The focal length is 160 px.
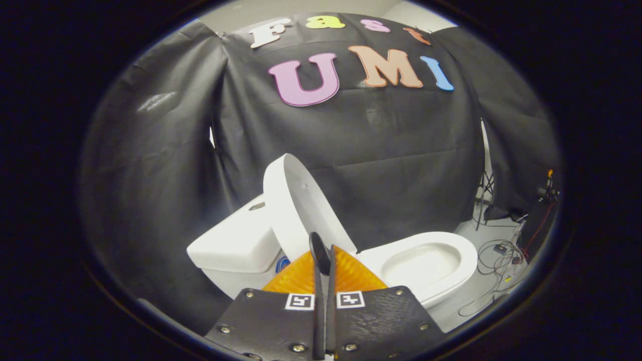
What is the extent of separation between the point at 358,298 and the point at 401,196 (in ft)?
2.429

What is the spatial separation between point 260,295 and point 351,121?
0.716 metres

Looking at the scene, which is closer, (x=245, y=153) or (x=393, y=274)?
(x=393, y=274)

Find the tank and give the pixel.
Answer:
(235, 245)

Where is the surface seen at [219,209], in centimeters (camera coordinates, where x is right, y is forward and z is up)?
(-42.9, 56.7, -10.4)

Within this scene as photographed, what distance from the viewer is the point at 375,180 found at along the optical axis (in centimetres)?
70.6

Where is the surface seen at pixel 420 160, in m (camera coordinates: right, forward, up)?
(0.447, 0.675, 0.143)

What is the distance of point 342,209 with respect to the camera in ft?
2.446

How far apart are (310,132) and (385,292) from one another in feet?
2.252

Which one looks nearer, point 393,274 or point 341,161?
point 393,274

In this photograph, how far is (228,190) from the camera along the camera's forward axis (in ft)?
1.984

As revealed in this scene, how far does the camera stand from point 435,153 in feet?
2.167

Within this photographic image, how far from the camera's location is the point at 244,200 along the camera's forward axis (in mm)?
637

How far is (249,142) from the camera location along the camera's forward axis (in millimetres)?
634

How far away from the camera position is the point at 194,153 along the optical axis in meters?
0.454

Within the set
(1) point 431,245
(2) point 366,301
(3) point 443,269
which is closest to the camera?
(2) point 366,301

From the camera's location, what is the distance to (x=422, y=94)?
1.940ft

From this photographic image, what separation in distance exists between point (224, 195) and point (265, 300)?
65.9 cm
